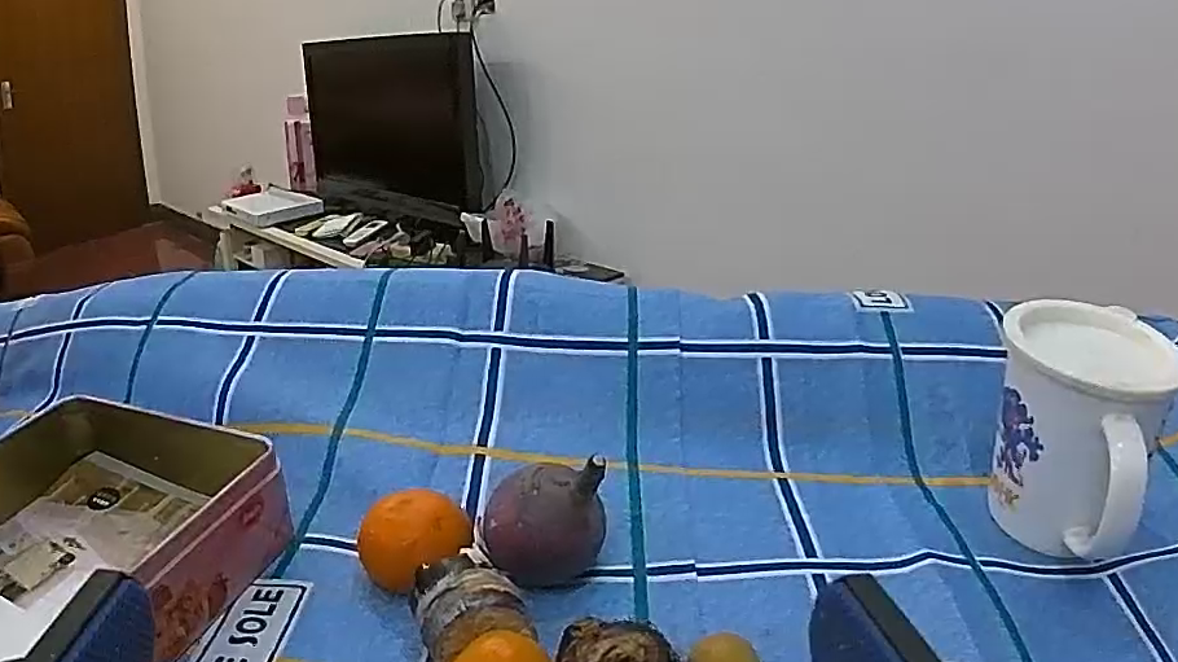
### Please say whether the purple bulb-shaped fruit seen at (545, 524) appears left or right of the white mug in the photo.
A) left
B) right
A) left

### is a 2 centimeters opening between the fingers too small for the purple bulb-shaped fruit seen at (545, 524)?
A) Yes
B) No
A) Yes

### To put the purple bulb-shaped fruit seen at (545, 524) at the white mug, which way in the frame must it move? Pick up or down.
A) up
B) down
A) up

